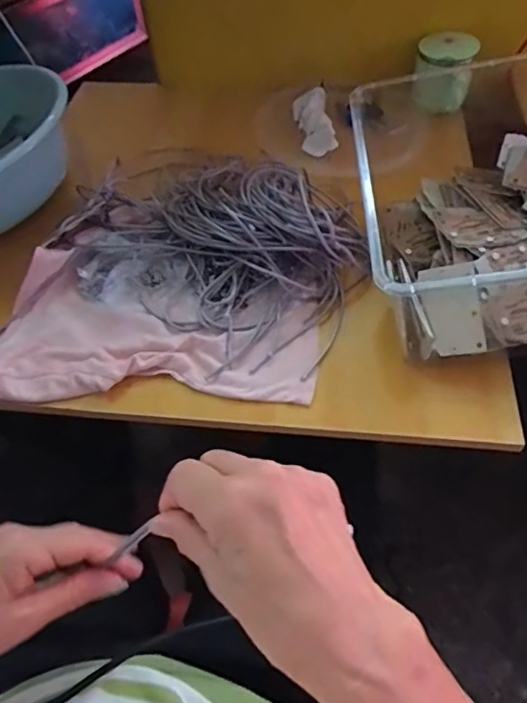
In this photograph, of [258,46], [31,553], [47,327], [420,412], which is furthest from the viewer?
[258,46]

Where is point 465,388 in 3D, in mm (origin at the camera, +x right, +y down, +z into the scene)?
(195, 36, 519)

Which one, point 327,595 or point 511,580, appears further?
point 511,580

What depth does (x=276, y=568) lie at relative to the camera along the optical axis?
237 millimetres

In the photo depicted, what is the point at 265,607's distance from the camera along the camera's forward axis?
23.9 cm

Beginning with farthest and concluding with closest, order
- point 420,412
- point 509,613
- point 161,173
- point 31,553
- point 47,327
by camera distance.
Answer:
point 509,613
point 161,173
point 47,327
point 420,412
point 31,553

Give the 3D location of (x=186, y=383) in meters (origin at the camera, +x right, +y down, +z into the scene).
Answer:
(-0.073, 0.029, 0.516)

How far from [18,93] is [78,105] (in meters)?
0.075

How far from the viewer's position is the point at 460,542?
36.25 inches

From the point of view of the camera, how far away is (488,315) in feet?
1.612

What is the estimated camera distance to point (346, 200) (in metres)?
0.626

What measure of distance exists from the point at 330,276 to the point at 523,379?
0.487m

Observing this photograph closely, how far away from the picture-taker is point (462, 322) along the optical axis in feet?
1.631

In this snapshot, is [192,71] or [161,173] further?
[192,71]

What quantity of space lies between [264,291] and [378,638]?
396mm

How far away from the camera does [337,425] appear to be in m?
0.493

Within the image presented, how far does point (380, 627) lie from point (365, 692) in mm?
24

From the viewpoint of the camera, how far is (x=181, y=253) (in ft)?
1.965

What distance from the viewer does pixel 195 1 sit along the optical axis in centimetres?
70.5

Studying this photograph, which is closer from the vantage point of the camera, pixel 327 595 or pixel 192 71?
pixel 327 595

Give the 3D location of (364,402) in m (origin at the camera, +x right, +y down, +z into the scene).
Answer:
(0.094, 0.047, 0.505)

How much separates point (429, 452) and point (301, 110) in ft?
1.923

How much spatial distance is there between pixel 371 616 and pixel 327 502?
5.1cm
